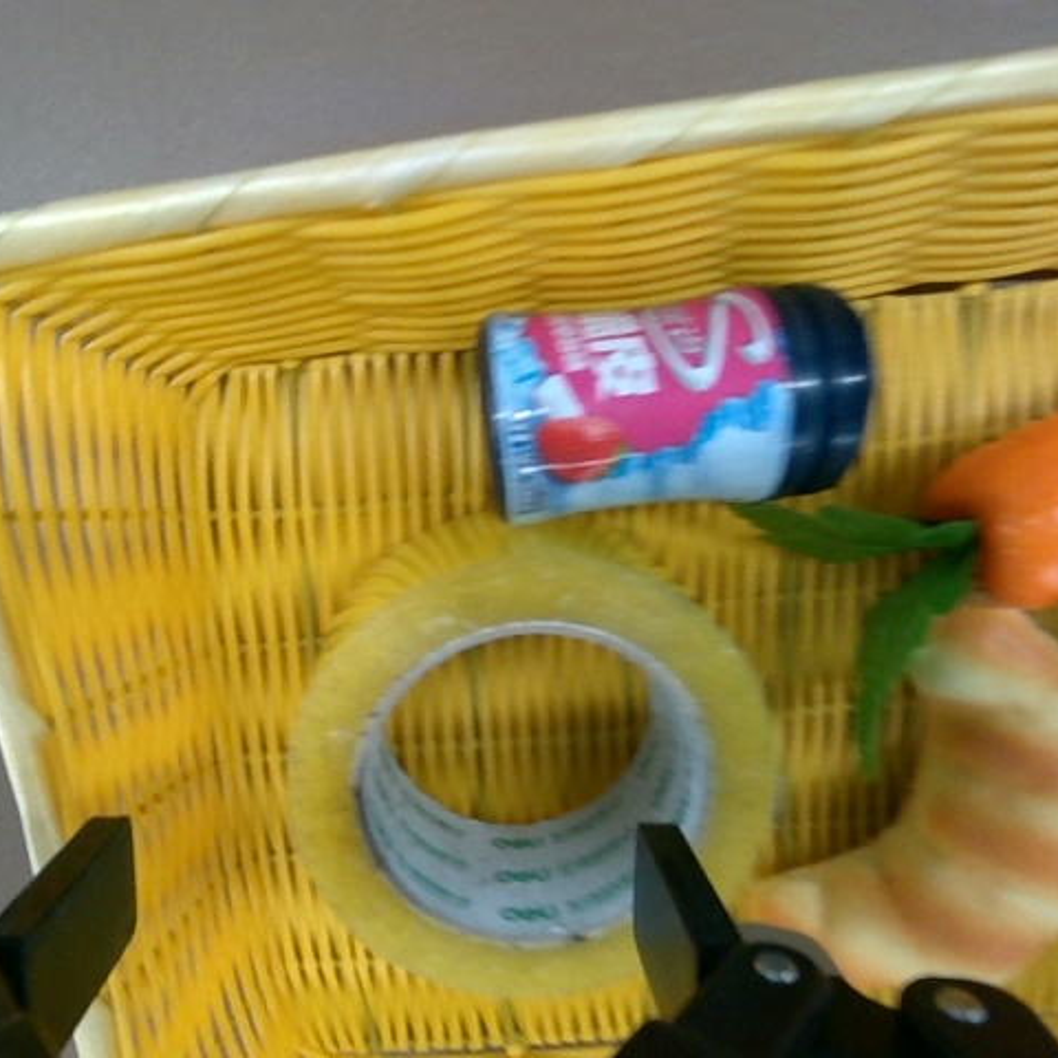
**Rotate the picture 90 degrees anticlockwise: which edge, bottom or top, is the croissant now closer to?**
top

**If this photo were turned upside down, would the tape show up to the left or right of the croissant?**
right

